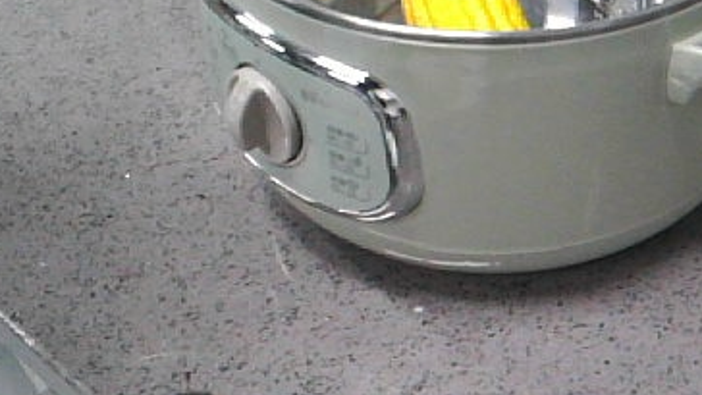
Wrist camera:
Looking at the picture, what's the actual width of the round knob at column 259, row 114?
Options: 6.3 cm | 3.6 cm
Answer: 3.6 cm
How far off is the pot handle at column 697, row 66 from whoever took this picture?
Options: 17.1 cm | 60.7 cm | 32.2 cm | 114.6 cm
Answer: 32.2 cm
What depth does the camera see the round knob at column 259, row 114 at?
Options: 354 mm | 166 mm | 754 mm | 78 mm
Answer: 354 mm
